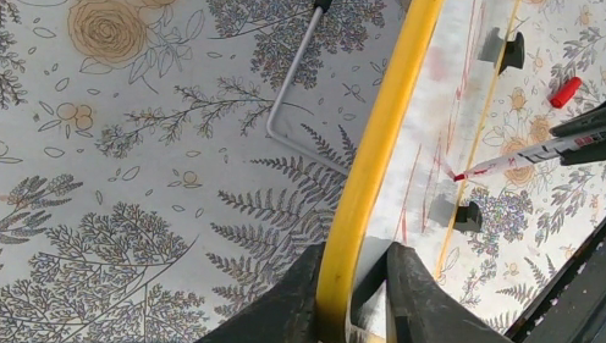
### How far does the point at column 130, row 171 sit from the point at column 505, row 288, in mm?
301 mm.

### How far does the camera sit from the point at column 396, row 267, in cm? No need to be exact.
12 cm.

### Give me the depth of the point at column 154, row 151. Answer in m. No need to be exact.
0.31 m.

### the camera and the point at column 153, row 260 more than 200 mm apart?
Yes.

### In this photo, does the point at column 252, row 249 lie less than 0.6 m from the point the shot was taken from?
Yes.

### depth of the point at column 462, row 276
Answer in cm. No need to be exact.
40 cm.

